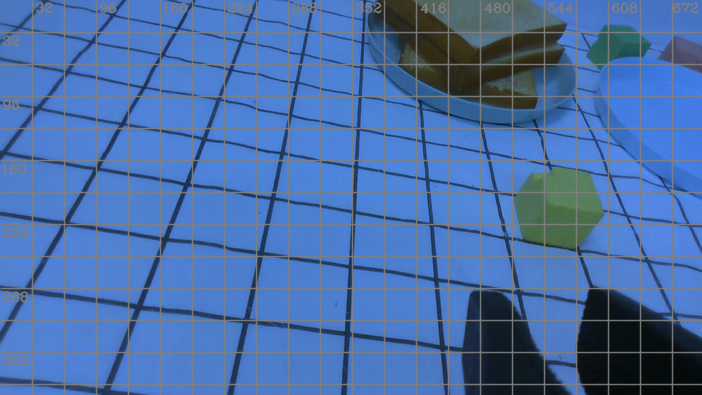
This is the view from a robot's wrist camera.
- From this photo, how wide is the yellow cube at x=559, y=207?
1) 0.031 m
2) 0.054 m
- 2
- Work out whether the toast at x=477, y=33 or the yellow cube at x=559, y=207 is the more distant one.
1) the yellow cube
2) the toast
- 2
